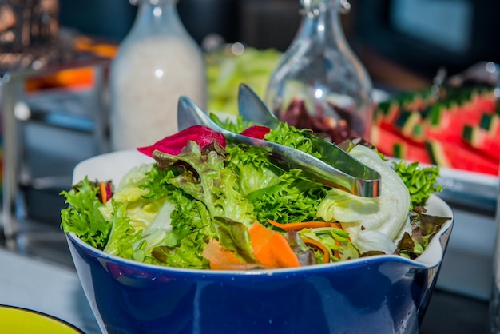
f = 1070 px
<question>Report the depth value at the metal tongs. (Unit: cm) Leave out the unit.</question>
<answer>72.3</answer>
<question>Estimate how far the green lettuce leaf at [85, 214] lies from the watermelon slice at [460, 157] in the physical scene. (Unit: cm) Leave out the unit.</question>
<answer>68.9</answer>
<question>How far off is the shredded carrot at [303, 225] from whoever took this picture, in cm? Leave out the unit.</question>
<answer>74.2</answer>
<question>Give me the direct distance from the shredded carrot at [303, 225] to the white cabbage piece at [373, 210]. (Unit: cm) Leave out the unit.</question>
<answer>5.0</answer>
